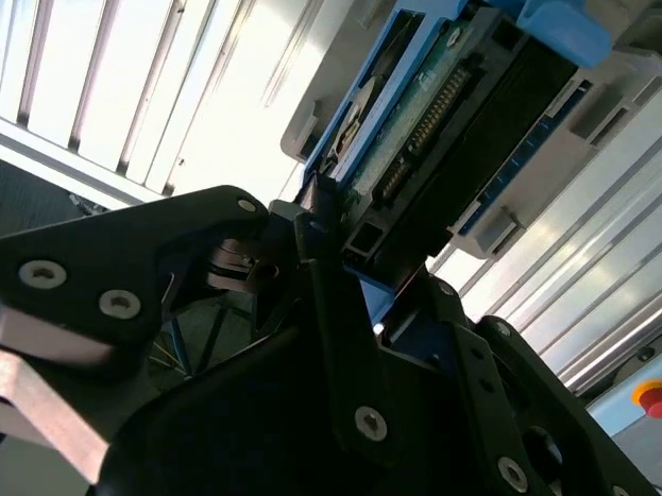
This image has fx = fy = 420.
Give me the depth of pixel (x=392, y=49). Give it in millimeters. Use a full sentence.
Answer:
The depth at pixel (x=392, y=49) is 175 millimetres.
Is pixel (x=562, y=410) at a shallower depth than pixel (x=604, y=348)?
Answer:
Yep
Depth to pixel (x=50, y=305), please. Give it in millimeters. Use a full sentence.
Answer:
The camera's distance to pixel (x=50, y=305) comes out to 64 millimetres.
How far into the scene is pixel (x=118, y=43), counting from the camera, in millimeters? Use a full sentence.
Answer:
The depth at pixel (x=118, y=43) is 295 millimetres.
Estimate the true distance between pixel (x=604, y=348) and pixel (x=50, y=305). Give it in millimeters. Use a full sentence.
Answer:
Going straight from pixel (x=604, y=348) to pixel (x=50, y=305) covers 509 millimetres.
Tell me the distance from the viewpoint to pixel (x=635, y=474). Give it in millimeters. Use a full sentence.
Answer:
Pixel (x=635, y=474) has a depth from the camera of 89 millimetres.
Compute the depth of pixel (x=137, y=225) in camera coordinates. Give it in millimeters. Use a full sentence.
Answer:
From the lens, pixel (x=137, y=225) is about 88 millimetres away.
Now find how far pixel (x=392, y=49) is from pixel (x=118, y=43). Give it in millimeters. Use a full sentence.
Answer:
In the real scene, pixel (x=118, y=43) and pixel (x=392, y=49) are separated by 224 millimetres, point to point.
